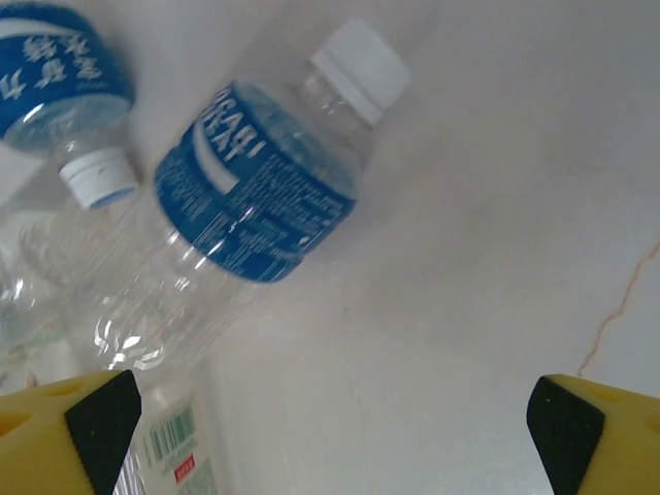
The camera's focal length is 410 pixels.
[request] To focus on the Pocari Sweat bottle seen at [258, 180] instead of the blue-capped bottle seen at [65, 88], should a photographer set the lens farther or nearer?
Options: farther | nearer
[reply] nearer
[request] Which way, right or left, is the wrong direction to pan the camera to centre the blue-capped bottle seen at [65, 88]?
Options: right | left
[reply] right
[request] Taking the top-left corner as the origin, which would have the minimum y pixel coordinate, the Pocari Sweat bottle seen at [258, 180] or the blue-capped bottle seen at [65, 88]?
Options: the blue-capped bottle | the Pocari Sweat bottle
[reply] the blue-capped bottle
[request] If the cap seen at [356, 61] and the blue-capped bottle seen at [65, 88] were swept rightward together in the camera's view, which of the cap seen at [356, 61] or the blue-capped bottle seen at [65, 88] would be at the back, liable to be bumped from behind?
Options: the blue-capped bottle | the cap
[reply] the blue-capped bottle
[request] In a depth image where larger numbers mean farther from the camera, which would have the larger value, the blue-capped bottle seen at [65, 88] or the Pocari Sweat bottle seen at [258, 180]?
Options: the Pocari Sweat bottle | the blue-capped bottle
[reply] the blue-capped bottle
